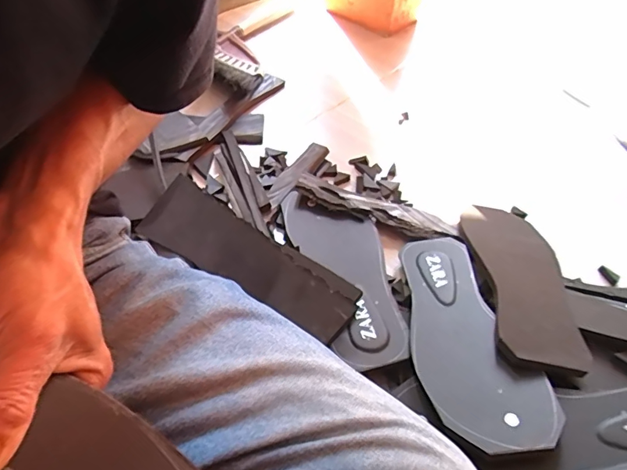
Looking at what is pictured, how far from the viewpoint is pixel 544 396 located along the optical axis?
1.196 ft

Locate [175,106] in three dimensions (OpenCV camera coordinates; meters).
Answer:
(-0.098, -0.092, 0.321)

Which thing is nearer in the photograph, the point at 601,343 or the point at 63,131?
the point at 63,131

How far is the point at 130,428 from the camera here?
0.22 metres

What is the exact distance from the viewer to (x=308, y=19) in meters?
1.01

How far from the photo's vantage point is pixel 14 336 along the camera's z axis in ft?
0.62

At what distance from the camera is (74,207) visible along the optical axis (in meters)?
0.25

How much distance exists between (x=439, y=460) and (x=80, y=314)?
21.5 centimetres

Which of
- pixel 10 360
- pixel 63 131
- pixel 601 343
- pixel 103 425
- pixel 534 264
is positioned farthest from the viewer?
pixel 534 264

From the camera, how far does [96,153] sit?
0.28m

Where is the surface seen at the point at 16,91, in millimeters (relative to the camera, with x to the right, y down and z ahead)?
(-139, -67, 211)

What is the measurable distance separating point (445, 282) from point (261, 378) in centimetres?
25.3

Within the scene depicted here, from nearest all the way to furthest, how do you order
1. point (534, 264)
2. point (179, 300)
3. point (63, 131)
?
point (63, 131)
point (179, 300)
point (534, 264)

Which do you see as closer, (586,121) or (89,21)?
(89,21)

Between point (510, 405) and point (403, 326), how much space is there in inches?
4.65

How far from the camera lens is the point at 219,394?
291 mm

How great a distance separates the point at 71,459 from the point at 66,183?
0.14 m

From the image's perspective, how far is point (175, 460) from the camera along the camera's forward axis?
0.732ft

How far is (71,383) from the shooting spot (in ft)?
0.70

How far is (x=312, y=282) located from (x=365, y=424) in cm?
18.5

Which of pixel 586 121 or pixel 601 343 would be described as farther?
pixel 586 121

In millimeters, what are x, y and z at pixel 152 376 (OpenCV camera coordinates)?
(-107, 94, 301)

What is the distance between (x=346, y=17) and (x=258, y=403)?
35.19 inches
